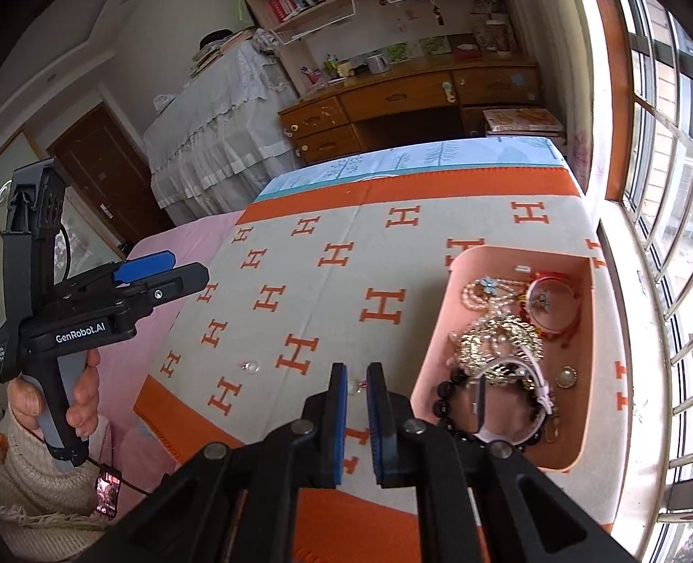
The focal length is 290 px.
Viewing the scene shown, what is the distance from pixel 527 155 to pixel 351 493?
1.737 ft

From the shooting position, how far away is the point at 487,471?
0.057m

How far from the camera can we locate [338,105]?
1.087 m

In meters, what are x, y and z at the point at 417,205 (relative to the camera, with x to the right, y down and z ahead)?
(0.101, -0.110, 0.387)

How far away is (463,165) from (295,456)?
472 mm

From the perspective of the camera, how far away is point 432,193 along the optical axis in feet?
1.283

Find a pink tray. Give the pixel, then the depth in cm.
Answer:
(583,349), 15.9 cm

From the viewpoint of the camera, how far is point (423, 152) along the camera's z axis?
1.609 feet

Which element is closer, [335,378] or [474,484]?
[474,484]

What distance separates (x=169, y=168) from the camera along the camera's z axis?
1.741 m

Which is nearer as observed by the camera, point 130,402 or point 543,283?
point 543,283

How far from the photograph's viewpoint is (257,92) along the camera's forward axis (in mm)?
1191

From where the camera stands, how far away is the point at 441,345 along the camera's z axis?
219mm

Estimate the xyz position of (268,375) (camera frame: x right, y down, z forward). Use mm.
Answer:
(-90, 106, 303)

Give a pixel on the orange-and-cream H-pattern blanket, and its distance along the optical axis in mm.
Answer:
(336, 275), 361 mm

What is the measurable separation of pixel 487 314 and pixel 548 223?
0.158m

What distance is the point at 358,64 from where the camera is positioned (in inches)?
49.78

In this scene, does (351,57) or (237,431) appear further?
(351,57)

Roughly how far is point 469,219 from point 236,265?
39.4cm
